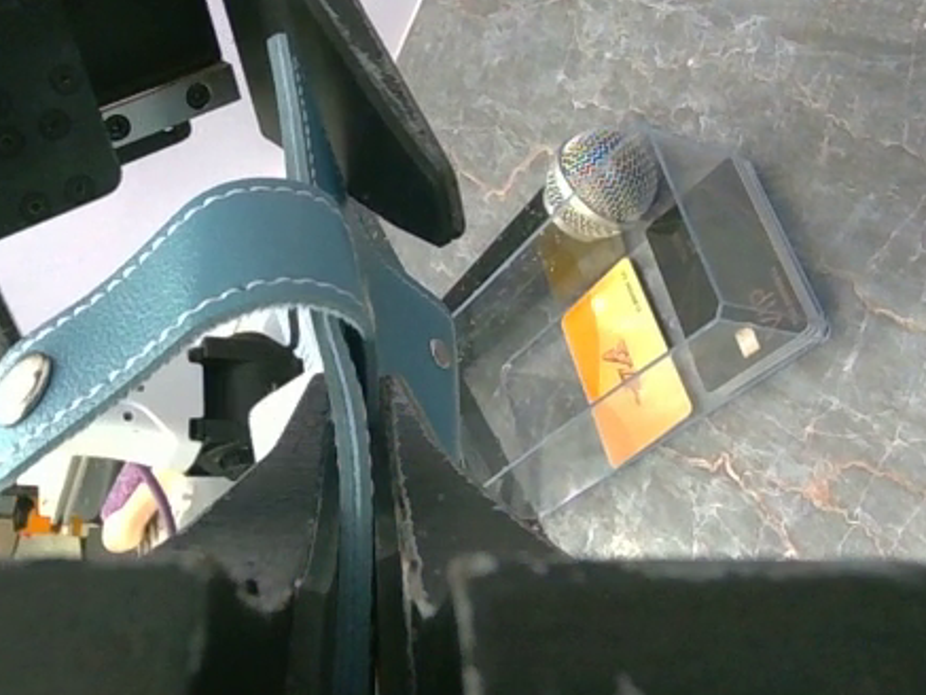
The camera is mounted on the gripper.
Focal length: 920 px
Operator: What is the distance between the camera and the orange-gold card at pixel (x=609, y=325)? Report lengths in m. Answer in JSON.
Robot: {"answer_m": 0.451}
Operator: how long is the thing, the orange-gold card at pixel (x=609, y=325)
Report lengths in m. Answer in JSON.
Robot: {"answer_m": 0.083}
